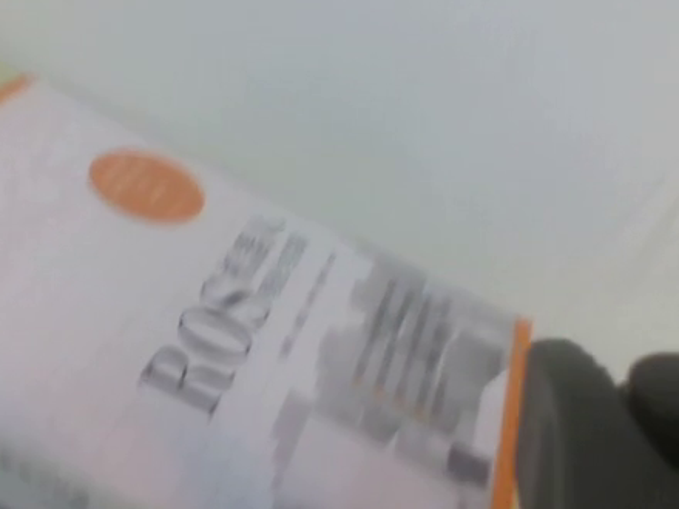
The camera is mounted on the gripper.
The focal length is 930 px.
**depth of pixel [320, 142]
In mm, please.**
Approximately 516 millimeters.

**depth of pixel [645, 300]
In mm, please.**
Approximately 505 millimeters.

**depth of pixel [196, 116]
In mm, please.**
Approximately 533 millimeters.

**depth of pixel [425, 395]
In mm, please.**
Approximately 358 millimeters.

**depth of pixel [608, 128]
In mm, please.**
Approximately 468 millimeters.

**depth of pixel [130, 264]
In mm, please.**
Approximately 351 millimeters.

